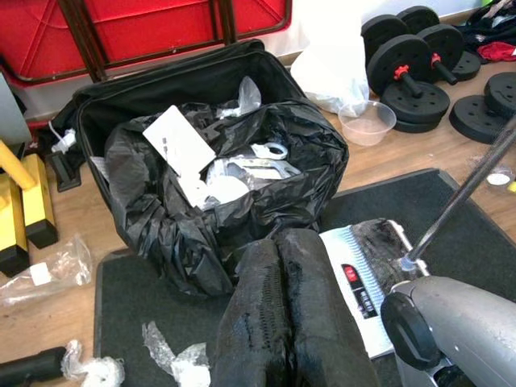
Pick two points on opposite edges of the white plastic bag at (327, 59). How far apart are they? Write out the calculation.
Real size ≈ 22.5 cm
Endpoints: (293, 63), (364, 55)
Size in the image = √((364 − 293)² + (63 − 55)²) = 71 px
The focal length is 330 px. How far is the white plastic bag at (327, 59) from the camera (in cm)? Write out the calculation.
Distance = focal length × real size / size in the image = 330 × 22.5 / 71 = 104.6 cm
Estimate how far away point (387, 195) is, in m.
0.864
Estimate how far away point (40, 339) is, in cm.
68.1
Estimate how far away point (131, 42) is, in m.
0.940
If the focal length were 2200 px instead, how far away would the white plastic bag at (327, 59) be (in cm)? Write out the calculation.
Distance = focal length × real size / size in the image = 2200 × 22.5 / 71 = 697.2 cm
